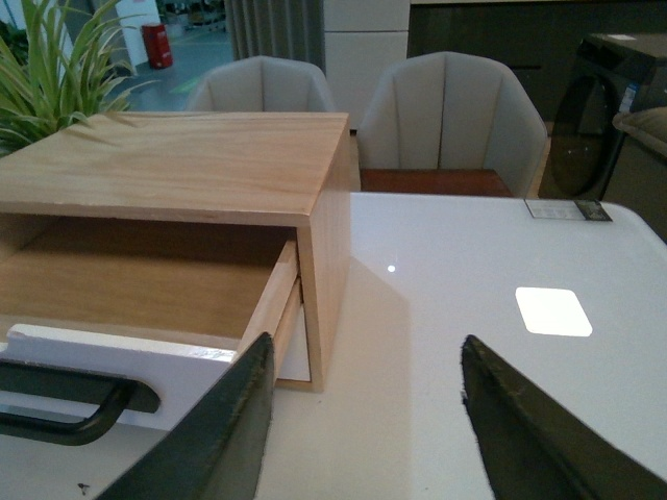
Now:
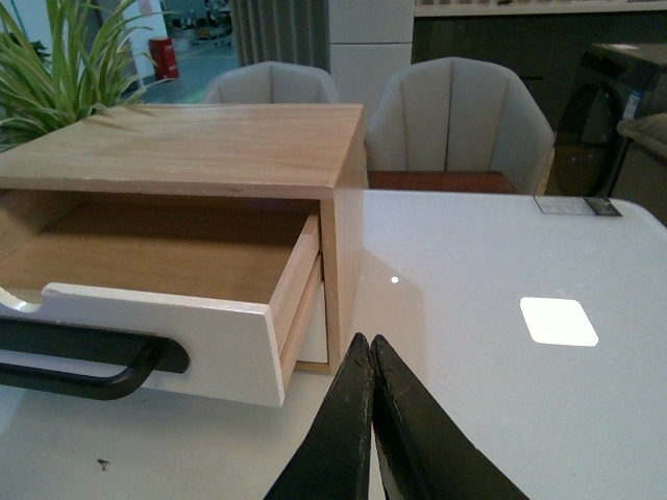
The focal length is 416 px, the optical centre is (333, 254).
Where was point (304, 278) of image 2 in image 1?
[281, 307]
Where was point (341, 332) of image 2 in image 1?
[323, 351]
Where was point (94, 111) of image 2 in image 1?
[74, 121]
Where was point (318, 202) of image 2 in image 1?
[295, 229]
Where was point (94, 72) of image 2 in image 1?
[74, 77]
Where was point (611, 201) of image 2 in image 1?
[602, 205]
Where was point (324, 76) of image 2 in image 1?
[316, 72]
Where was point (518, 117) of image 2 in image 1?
[512, 114]
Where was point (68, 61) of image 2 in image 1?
[47, 67]
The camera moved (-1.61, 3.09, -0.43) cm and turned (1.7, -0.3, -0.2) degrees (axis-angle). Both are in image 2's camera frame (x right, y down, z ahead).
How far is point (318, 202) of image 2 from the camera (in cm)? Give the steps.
Match in image 1: (295, 229)
Lens distortion: small
Corrected for the turn = (295, 229) rotated by (-1.7, 0.3, 0.2) degrees = (297, 241)
Shift in y = 241 − 202 = 39 px
Pixels from centre = 241 − 254 = -13 px
Depth = (focal length × move down − pixels from centre × move ahead) / shift = (416 × 3.09 − (-13) × (-0.43)) / 39 = (1285.44 − 5.59) / 39 = 1279.85 / 39 = 32.8 cm
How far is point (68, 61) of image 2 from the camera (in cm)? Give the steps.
Match in image 1: (47, 67)
Lens distortion: small
Corrected for the turn = (47, 67) rotated by (-1.7, 0.3, 0.2) degrees = (54, 81)
Shift in y = 81 − 61 = 20 px
Pixels from centre = 81 − 254 = -173 px
Depth = (focal length × move down − pixels from centre × move ahead) / shift = (416 × 3.09 − (-173) × (-0.43)) / 20 = (1285.44 − 74.39) / 20 = 1211.05 / 20 = 60.6 cm
